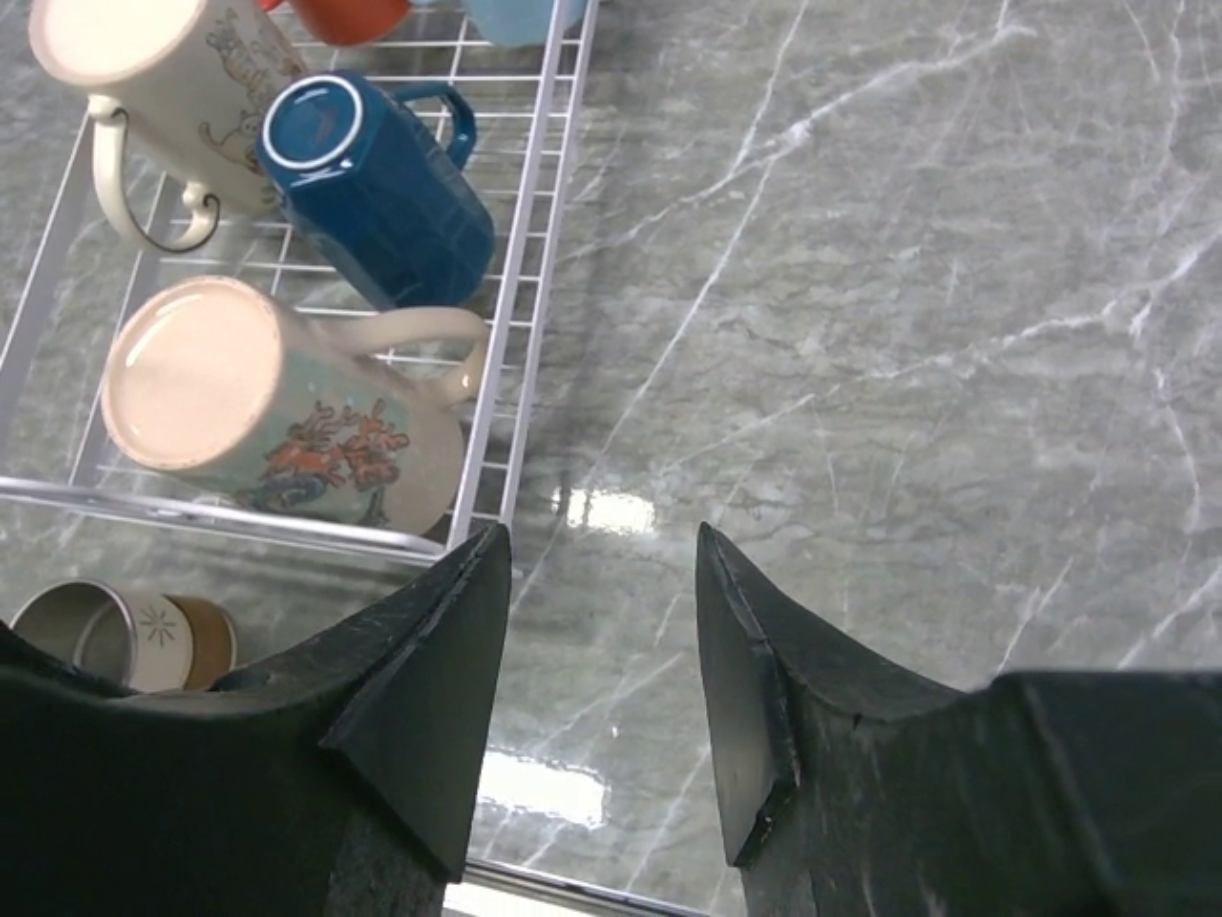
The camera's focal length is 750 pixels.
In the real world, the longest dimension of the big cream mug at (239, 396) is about 15 cm.
